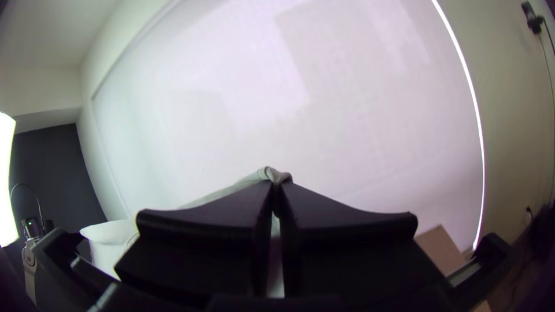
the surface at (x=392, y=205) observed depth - 556 mm
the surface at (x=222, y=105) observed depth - 668 mm
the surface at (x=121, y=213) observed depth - 974 mm
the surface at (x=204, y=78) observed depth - 676 mm
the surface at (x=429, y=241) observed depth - 436 mm
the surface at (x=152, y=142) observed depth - 783 mm
